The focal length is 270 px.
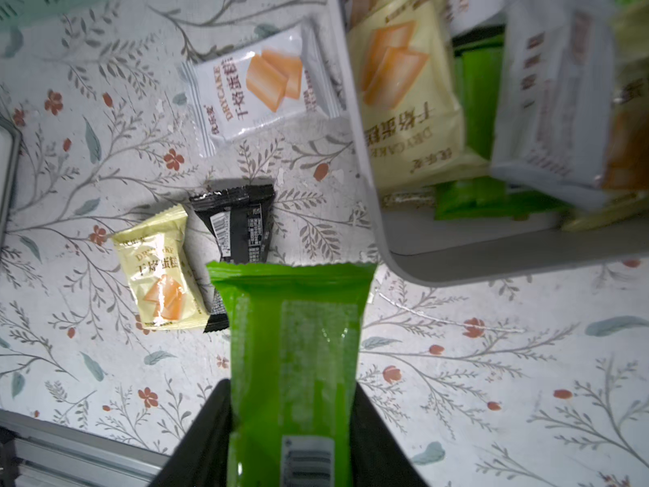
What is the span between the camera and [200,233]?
0.182 meters

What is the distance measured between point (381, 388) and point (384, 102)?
164 mm

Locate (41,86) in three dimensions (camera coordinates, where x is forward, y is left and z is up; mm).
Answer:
(174, 209, 108)

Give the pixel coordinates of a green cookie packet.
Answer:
(294,321)

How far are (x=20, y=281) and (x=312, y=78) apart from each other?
0.951ft

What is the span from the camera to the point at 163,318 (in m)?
0.178

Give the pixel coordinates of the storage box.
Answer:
(462, 260)

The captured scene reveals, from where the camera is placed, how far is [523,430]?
0.187m

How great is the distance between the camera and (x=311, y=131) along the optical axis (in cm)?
16.4

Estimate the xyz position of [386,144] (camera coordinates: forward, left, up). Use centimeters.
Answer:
(12.9, -2.7, 4.2)

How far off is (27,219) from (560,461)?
0.412 metres

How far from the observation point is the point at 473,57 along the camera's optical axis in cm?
12.6

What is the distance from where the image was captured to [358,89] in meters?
0.129

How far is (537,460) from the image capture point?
0.621 ft

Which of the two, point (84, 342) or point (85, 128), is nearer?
point (85, 128)

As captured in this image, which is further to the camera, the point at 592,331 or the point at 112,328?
the point at 112,328

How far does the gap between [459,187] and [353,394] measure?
3.91 inches

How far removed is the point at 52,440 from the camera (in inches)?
9.42

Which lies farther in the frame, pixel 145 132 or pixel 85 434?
pixel 85 434
